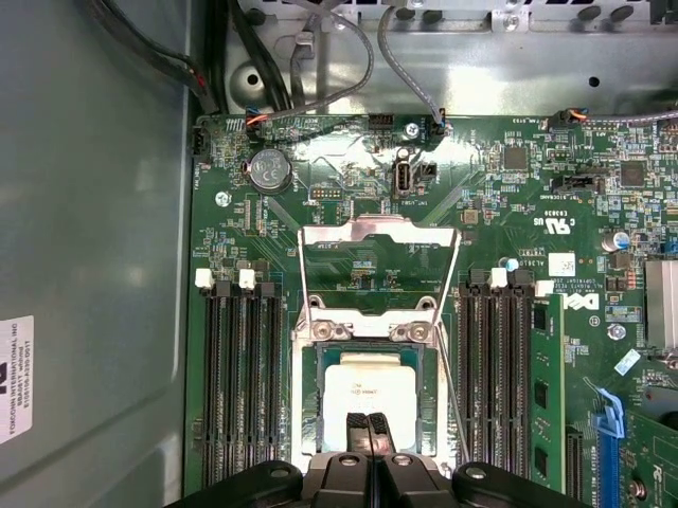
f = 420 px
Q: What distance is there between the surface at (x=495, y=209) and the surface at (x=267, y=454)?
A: roughly 16.4 cm
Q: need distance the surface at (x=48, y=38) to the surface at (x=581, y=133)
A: I'd say 22.3 cm.
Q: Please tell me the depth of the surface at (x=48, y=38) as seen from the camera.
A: 11.4 cm from the camera.
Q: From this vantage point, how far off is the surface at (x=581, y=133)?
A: Approximately 20.9 cm.
